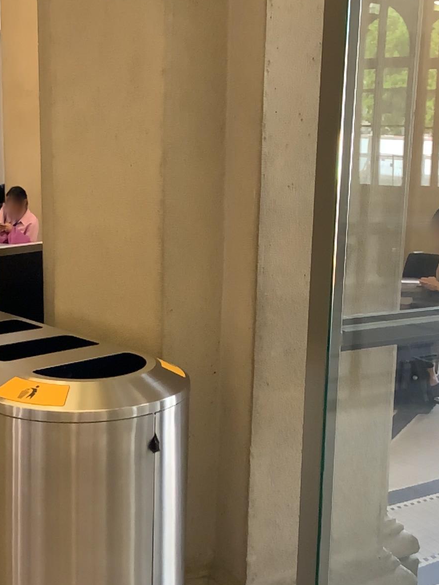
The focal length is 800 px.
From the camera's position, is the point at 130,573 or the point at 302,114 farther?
the point at 302,114

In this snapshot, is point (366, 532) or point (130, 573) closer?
point (130, 573)

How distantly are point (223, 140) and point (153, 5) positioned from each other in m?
0.41

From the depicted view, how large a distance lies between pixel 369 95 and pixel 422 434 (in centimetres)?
270

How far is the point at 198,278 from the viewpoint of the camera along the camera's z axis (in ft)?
7.66

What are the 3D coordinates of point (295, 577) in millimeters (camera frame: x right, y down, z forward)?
(216, 815, 2266)

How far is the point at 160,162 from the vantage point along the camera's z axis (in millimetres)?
2245

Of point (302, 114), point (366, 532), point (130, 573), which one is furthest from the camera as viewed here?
point (366, 532)

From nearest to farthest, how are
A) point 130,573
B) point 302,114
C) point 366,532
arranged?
1. point 130,573
2. point 302,114
3. point 366,532

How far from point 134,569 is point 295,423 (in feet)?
2.20

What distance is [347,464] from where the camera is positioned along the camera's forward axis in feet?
8.12

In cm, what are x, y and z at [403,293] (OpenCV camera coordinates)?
(58, 0, 249)

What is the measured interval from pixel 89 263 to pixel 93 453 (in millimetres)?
878

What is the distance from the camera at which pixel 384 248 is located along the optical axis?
96.0 inches

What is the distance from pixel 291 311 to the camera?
89.8 inches

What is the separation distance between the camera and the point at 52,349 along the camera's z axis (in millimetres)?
2282

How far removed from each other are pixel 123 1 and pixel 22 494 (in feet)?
4.53

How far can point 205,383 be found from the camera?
2410 millimetres

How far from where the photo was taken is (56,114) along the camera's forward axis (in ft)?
8.30

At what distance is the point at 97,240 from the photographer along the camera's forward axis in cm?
248

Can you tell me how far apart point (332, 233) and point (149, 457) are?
2.25 ft

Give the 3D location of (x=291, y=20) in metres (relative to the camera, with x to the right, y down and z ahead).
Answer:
(0.19, -0.72, 2.11)

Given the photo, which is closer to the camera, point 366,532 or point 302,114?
point 302,114
